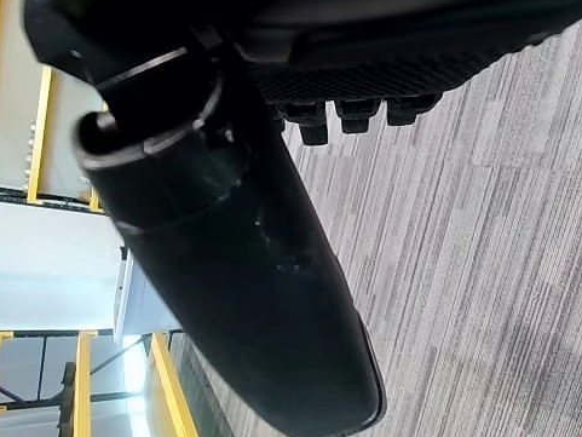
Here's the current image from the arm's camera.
what's the real distance the spot at pixel (575,64) to the spot at pixel (414,293)
Answer:
512 millimetres.
Which one is more distant from the lens: the spot at pixel (501,178) or the spot at pixel (414,293)?
Answer:
The spot at pixel (414,293).
Measure how much further back the spot at pixel (456,298) is relative to the spot at pixel (575,64).
Answer:
135 millimetres.
Distance from camera: which is greater, the spot at pixel (540,263) or the spot at pixel (432,162)?
Answer:
The spot at pixel (432,162).
Estimate the distance that separates the spot at pixel (540,263) and the spot at pixel (456,298).
Answer:
173 millimetres.
